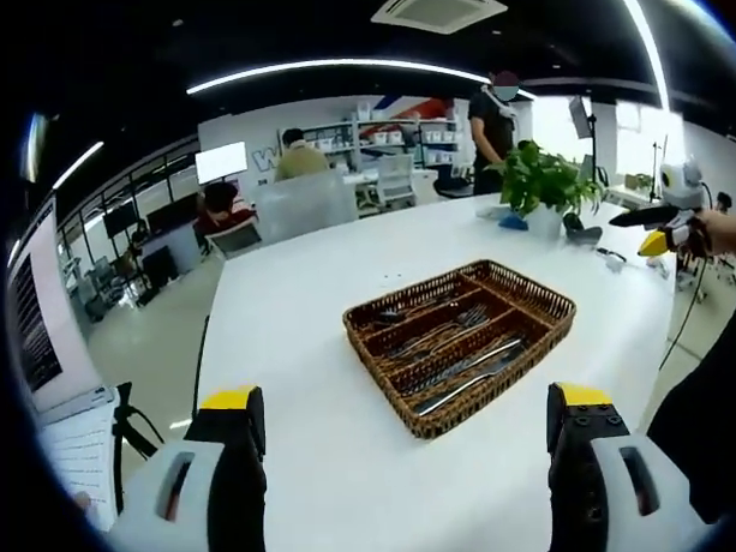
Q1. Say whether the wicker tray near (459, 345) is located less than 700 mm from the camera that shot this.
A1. Yes.

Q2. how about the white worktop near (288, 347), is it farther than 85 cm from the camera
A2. No.

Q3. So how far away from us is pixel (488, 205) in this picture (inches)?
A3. 46.0 in.

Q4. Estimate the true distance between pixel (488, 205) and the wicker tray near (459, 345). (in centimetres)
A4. 107.1 cm.

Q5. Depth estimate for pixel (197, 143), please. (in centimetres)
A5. 394.5 cm.

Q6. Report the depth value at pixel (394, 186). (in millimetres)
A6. 2817 mm.

